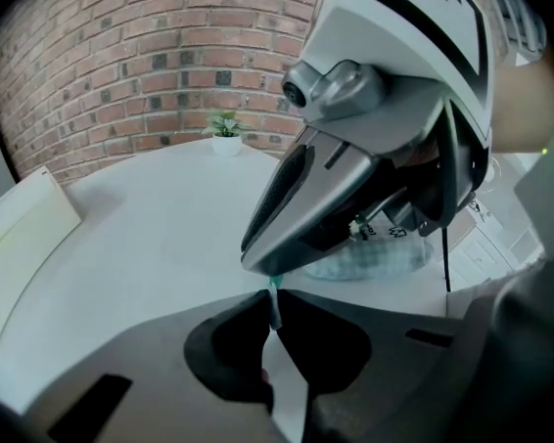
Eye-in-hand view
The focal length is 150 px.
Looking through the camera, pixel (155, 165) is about 21.8 cm away.
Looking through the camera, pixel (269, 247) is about 9.5 cm away.
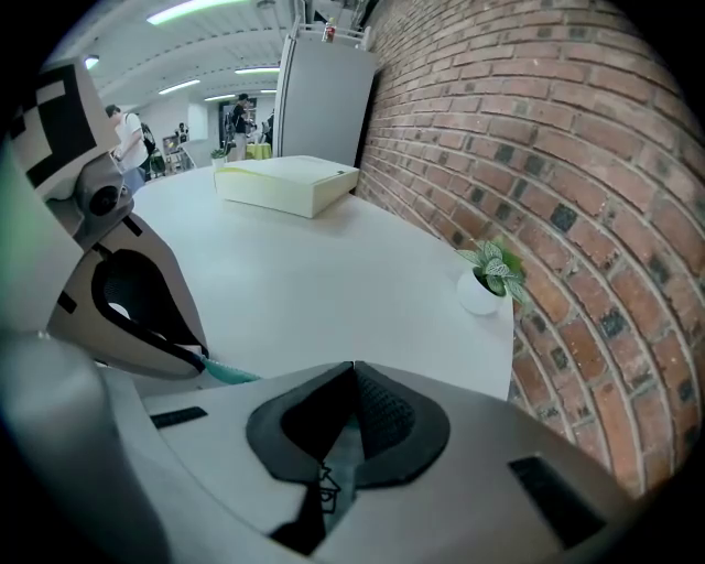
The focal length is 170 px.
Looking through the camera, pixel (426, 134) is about 44.5 cm away.
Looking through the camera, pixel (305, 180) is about 24.6 cm away.
